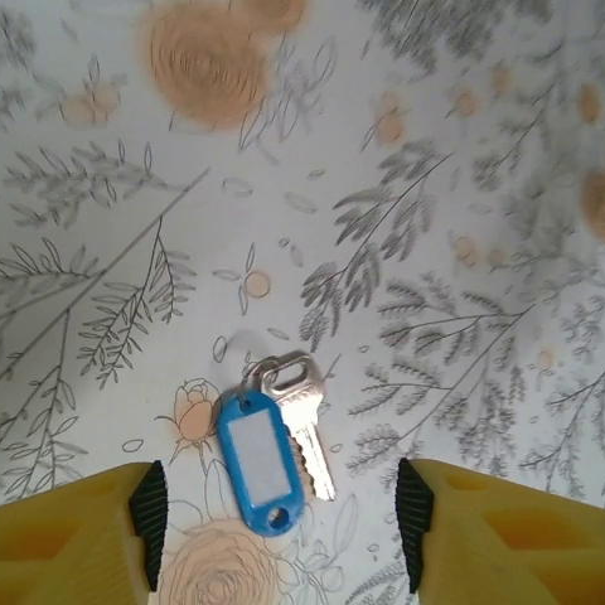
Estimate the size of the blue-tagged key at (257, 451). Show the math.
Actual size ≈ 4.9 cm
Endpoints: (240, 393), (282, 533)
Size in pixels = sqrt((282 - 240)^2 + (533 - 393)^2) = 146 px
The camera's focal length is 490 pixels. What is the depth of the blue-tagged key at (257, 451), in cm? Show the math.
Distance = focal length * actual size / size in pixels = 490 * 4.9 / 146 = 16.4 cm
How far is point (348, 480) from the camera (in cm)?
17.8
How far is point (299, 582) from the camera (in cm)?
16.6
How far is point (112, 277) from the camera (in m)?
0.149
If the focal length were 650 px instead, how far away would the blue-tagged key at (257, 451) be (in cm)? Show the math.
Distance = focal length * actual size / size in pixels = 650 * 4.9 / 146 = 21.8 cm
